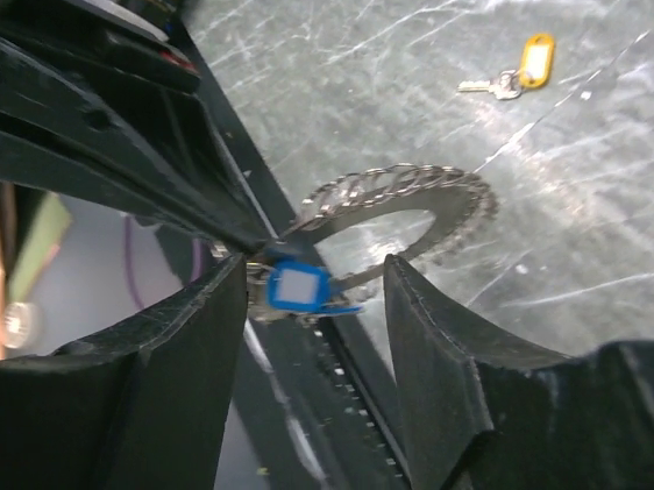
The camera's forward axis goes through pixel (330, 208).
Quick one: the yellow tag relative to the gripper fingertips, in millimeters, axes x forward, y left, z up?
Answer: (219, -173, 139)
